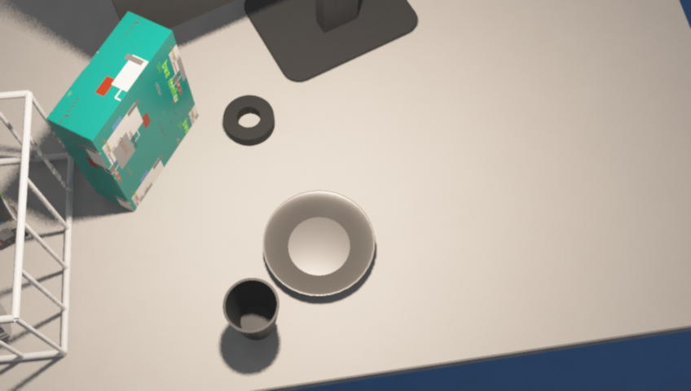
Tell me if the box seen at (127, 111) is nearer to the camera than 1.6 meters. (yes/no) yes
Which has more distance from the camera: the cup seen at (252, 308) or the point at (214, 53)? the point at (214, 53)
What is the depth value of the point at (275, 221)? 0.991 meters
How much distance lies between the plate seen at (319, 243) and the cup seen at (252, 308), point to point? 0.119 meters
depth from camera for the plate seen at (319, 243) 0.995 meters
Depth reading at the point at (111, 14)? 1.138 meters
